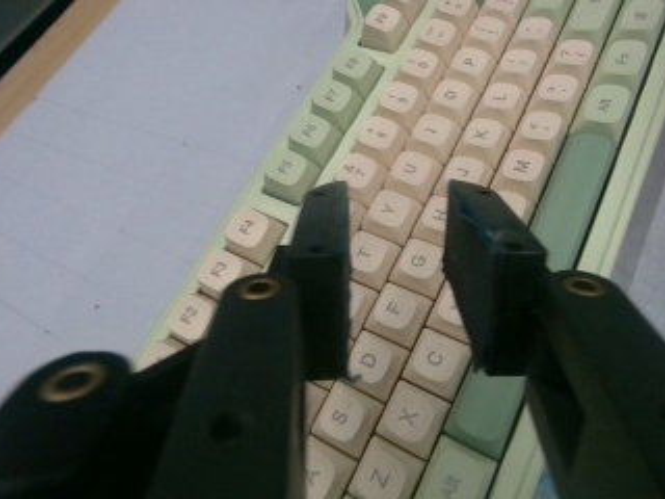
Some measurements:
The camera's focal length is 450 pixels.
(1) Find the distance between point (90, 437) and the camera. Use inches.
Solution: 2.1
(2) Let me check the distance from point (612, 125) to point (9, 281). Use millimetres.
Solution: 302
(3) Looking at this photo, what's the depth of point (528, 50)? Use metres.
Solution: 0.177
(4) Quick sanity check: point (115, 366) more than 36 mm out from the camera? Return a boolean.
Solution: true
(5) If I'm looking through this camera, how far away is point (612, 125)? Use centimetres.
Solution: 15.3
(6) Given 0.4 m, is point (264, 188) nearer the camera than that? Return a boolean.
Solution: true
